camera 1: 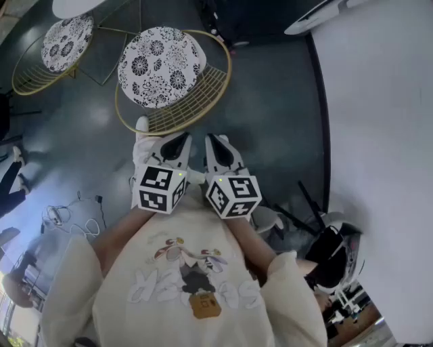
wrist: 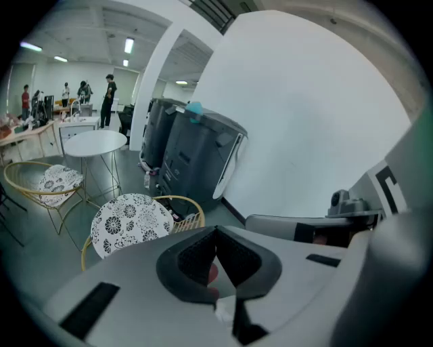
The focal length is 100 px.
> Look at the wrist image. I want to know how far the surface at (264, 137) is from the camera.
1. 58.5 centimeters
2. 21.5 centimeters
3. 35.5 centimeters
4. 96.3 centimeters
4
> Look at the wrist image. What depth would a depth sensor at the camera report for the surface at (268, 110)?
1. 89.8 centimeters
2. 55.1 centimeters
1
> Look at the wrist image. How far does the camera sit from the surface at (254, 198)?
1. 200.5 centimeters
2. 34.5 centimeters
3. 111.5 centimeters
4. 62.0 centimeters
3
